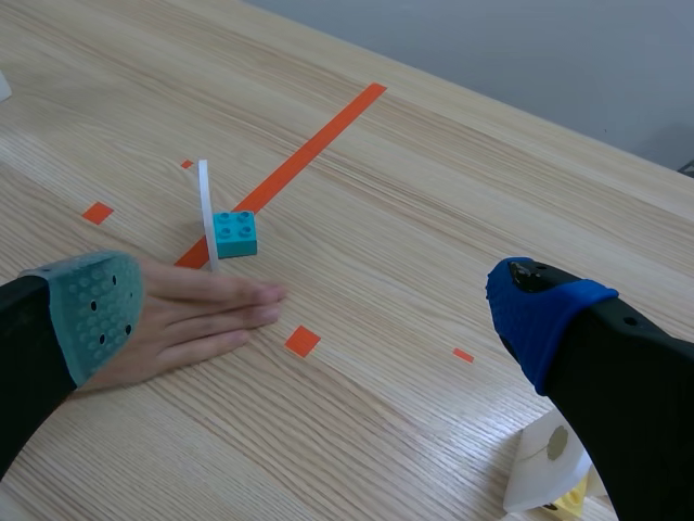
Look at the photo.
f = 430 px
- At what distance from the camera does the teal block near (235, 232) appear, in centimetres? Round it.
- about 34 centimetres
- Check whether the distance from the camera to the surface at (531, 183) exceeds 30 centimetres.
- yes
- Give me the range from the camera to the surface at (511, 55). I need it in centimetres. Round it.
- about 101 centimetres
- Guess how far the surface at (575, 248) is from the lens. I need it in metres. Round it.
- about 0.39 metres
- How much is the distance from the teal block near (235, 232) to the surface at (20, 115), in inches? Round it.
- about 11 inches
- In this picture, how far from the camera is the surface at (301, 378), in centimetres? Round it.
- about 30 centimetres
